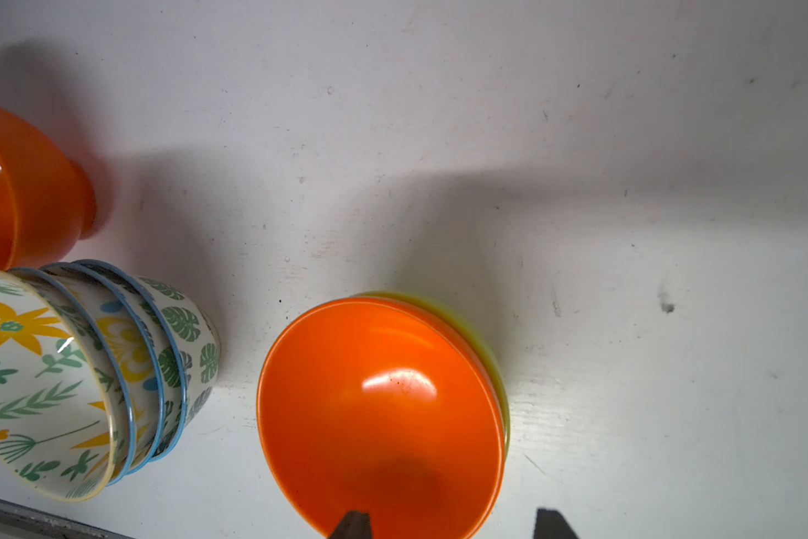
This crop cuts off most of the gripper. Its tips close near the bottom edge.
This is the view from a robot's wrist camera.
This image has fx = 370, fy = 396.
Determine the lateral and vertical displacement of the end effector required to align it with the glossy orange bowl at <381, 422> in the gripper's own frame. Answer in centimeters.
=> left: 3.9 centimeters and down: 5.1 centimeters
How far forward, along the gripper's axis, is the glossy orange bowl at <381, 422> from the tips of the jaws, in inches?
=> 3.8 inches
